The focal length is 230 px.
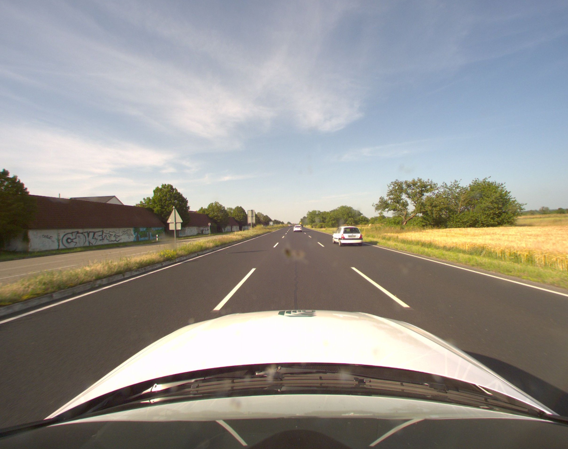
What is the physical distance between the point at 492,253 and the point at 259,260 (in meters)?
11.3

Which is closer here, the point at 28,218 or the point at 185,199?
the point at 28,218

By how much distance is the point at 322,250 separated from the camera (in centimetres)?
1381

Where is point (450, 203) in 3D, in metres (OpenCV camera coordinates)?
(25.86, -3.13, 34.08)

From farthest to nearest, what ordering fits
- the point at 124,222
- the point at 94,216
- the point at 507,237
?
the point at 124,222, the point at 94,216, the point at 507,237

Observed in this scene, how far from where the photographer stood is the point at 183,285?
6147 millimetres

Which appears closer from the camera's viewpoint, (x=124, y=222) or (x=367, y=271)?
(x=367, y=271)

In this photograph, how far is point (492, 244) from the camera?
11290 millimetres

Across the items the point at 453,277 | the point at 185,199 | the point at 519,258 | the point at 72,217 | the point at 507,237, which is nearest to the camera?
the point at 453,277

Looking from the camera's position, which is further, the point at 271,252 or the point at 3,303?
the point at 271,252

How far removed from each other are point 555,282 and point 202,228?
69969 millimetres

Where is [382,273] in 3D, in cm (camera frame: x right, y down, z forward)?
(307, 150, 693)

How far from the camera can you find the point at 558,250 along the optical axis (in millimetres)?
8512

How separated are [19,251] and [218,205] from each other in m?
56.3

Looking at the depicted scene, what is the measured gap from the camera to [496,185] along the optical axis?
105 ft

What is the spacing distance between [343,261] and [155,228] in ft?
153

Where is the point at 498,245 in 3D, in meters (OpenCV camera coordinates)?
(10.71, 1.03, 10.89)

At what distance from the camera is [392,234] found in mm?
26440

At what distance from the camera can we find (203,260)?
1069 centimetres

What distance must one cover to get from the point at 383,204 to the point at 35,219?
45289 millimetres

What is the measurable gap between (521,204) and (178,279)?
43.0 metres

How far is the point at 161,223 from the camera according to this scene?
49.3 metres

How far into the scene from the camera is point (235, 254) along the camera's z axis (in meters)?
12.5
